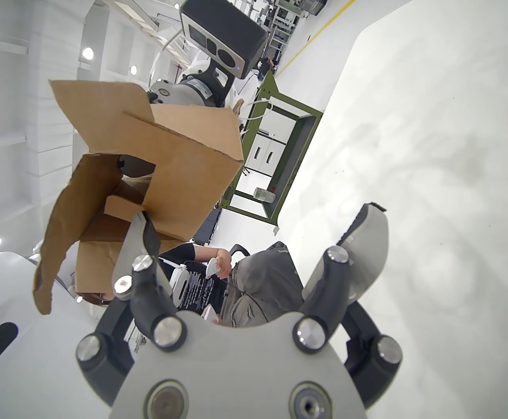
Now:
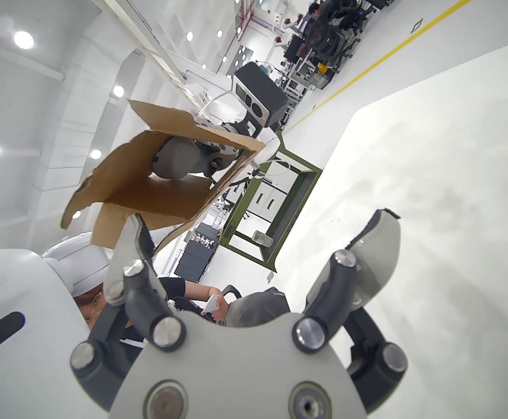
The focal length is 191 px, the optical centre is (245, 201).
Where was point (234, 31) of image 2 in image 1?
out of view
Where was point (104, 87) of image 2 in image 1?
[71, 52]
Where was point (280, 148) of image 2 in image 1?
[274, 94]
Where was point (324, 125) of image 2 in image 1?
[322, 60]
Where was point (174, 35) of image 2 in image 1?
out of view
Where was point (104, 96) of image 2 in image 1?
[73, 62]
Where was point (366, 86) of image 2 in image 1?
[368, 6]
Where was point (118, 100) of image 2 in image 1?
[90, 64]
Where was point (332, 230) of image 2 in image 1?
[334, 182]
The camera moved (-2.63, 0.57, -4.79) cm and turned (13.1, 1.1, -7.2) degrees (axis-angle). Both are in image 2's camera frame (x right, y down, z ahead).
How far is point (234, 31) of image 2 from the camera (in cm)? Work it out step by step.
Match in image 1: out of view, so can't triangulate
Depth by eye ~ 604.9 cm
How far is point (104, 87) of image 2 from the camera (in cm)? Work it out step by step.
Match in image 1: (71, 52)
Lens distortion: too large to triangulate
Depth by eye ~ 351.3 cm
